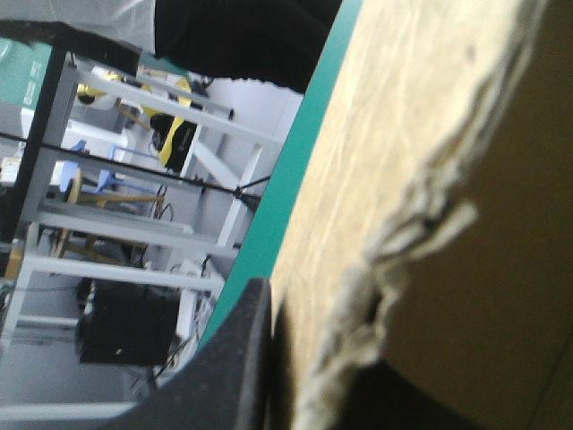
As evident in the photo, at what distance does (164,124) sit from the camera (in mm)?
3002

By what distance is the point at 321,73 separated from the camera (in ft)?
1.562

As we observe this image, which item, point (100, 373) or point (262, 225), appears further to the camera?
point (100, 373)

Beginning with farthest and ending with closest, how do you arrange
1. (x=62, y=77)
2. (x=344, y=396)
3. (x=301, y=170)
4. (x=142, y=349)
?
(x=142, y=349) > (x=62, y=77) > (x=301, y=170) > (x=344, y=396)

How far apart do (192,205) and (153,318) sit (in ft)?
2.651

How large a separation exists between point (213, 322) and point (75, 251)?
8.476ft

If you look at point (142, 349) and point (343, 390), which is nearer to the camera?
point (343, 390)

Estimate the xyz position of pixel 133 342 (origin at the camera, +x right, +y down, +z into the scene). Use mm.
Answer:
(-685, 688, 2052)

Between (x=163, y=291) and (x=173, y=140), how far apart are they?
105.0 cm

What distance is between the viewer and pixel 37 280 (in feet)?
6.323

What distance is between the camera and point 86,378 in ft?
8.162

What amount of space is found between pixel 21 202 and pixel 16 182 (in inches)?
3.22

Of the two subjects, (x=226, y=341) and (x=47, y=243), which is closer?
(x=226, y=341)

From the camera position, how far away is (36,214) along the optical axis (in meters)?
1.672

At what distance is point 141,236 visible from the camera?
75.01 inches

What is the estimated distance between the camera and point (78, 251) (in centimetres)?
283.2

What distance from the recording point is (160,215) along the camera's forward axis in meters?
3.129

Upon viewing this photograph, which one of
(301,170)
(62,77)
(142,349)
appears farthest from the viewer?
(142,349)

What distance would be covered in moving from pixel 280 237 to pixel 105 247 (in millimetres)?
2954

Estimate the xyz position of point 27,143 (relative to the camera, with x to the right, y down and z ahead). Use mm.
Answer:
(-803, -156, 1407)

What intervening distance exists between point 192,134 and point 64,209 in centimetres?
97.8

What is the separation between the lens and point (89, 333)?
6.393ft

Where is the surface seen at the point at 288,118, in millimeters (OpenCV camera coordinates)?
(27, -341, 2020)
